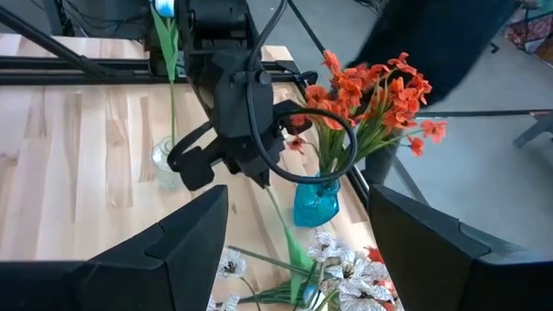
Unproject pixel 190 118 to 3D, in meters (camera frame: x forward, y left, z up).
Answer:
(0.679, 0.197, 0.086)

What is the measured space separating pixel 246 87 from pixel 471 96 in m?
3.375

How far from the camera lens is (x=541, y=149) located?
8.565ft

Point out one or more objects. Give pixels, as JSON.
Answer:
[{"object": "bud", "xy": [306, 294]}]

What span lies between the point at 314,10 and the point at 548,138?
2652mm

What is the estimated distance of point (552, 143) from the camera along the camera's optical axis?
271.7 cm

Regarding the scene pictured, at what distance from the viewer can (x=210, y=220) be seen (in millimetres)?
84

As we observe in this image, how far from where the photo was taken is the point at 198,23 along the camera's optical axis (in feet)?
0.948

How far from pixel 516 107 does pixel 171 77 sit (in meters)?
3.713

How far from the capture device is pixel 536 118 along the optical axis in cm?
297.7

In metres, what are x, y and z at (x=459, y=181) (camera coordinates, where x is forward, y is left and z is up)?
(2.096, -1.302, -0.182)

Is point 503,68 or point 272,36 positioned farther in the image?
point 503,68

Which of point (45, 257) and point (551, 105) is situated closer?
point (45, 257)

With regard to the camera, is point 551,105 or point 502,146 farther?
point 551,105

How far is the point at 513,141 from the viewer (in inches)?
101.62

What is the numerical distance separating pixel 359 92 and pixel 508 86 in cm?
393.3

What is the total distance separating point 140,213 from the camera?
51.3 cm

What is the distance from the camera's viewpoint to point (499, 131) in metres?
2.639
